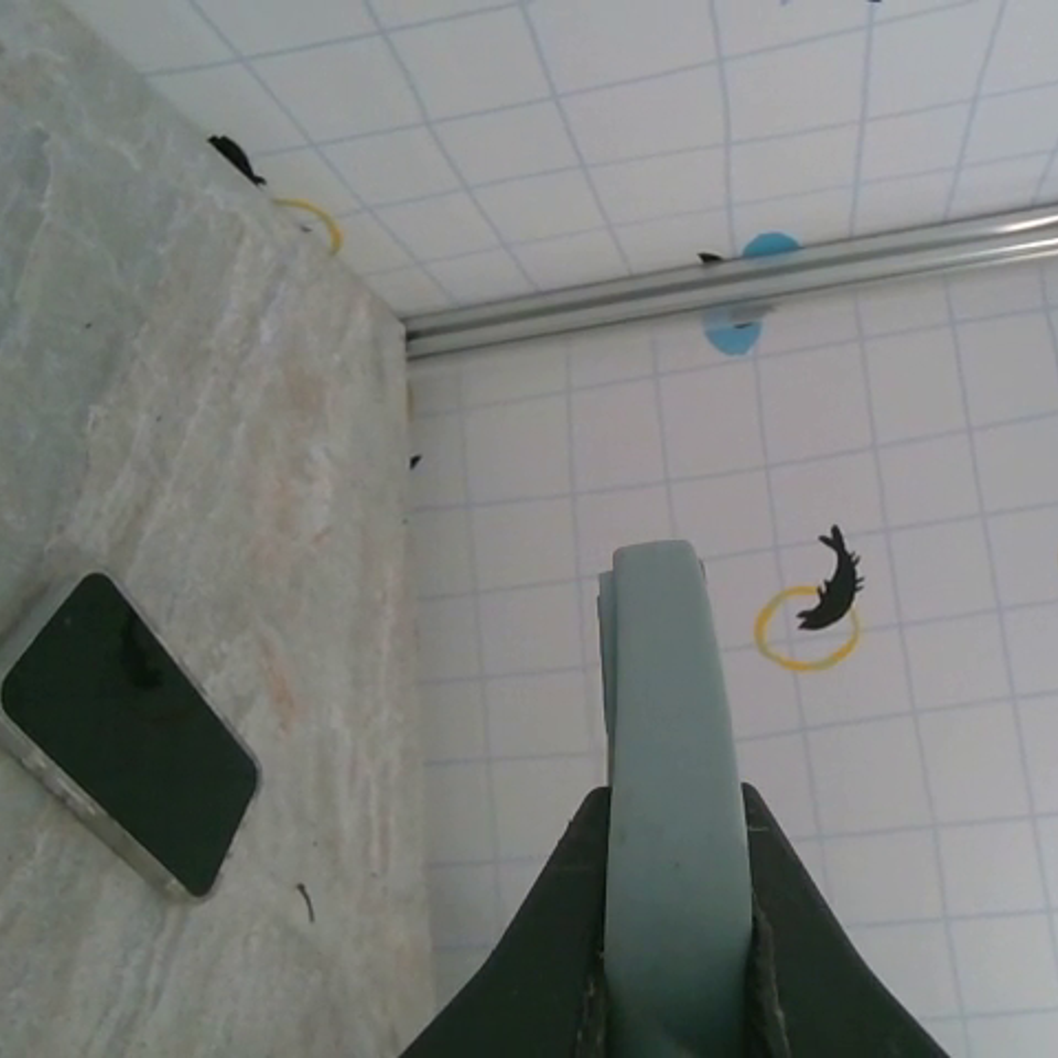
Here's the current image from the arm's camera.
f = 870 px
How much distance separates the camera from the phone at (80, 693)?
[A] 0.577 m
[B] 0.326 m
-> B
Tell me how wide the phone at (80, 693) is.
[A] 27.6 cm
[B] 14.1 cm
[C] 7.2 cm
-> C
